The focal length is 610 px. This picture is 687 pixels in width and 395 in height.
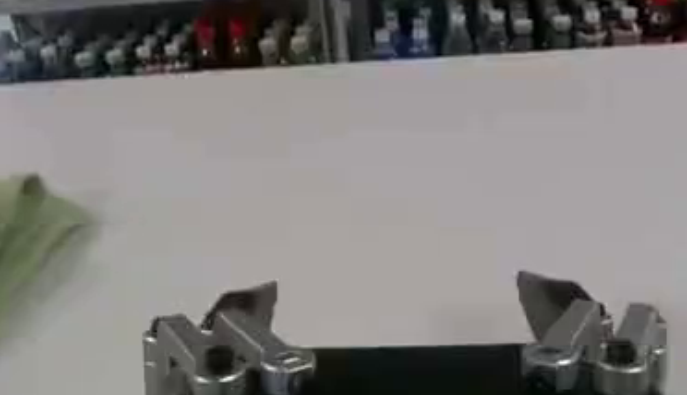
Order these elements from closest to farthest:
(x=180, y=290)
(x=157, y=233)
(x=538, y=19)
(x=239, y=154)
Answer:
(x=180, y=290), (x=157, y=233), (x=239, y=154), (x=538, y=19)

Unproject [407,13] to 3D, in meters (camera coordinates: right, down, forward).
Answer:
(0.151, -0.434, 1.420)

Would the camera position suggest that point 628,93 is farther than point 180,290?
Yes

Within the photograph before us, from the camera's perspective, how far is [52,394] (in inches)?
11.59

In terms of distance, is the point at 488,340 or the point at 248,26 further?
the point at 248,26

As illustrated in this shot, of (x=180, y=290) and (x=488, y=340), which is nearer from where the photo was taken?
(x=488, y=340)

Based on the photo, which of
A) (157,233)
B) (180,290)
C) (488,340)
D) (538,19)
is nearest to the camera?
(488,340)

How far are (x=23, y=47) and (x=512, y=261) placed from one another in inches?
61.73

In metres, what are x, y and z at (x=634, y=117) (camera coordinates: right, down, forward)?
(0.219, -0.060, 0.443)

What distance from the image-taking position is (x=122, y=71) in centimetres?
142.2

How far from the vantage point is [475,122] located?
46.5cm

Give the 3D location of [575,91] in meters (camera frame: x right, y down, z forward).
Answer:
(0.192, -0.088, 0.491)

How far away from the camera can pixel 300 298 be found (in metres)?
0.327

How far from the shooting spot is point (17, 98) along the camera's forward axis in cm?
62.2

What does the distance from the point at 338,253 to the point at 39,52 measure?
4.442 feet

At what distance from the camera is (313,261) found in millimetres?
351

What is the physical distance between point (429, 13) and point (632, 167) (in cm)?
106.8

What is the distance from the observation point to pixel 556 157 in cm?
41.0

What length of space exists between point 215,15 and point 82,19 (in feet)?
1.270

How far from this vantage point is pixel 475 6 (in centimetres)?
139.2

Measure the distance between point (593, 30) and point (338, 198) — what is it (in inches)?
40.66

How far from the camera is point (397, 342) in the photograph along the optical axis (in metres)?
0.292

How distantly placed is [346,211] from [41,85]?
1.383 ft
